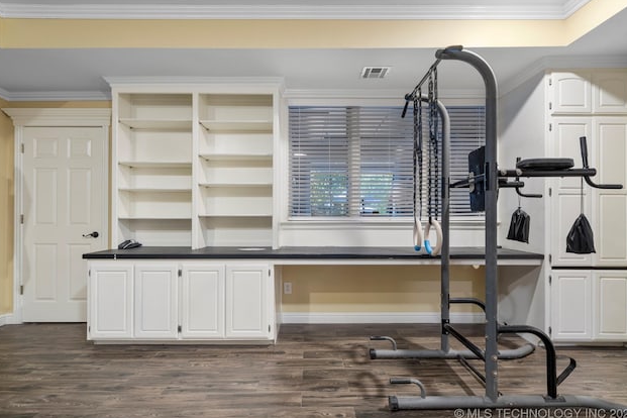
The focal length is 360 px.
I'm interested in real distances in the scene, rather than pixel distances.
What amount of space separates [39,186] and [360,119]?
347 cm

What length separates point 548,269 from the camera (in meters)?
3.03

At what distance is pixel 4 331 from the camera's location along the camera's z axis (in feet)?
11.7

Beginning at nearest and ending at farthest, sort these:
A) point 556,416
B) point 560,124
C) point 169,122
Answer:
1. point 556,416
2. point 560,124
3. point 169,122

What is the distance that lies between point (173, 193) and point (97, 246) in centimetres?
102

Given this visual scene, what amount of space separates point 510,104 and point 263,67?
2446 mm

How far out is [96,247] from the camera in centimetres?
385

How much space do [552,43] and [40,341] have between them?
503 cm

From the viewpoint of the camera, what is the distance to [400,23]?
9.26 feet

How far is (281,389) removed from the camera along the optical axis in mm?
2375

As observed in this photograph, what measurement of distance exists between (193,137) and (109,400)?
221cm

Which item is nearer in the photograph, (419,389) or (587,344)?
(419,389)

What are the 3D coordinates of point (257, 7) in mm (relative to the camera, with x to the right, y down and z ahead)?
(-428, -1554, 2801)

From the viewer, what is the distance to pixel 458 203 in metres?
3.84

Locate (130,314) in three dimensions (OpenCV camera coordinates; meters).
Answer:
(-1.55, 0.90, 3.08)

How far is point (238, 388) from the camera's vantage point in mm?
2397

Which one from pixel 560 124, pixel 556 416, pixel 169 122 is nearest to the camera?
pixel 556 416

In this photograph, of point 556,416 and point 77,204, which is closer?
point 556,416

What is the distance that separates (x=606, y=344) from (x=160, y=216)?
4247 mm

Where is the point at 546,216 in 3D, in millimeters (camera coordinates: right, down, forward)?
(1965, 64, 3032)

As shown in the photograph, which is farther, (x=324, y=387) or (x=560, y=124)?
(x=560, y=124)

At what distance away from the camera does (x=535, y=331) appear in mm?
2012

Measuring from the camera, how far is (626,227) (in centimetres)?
297
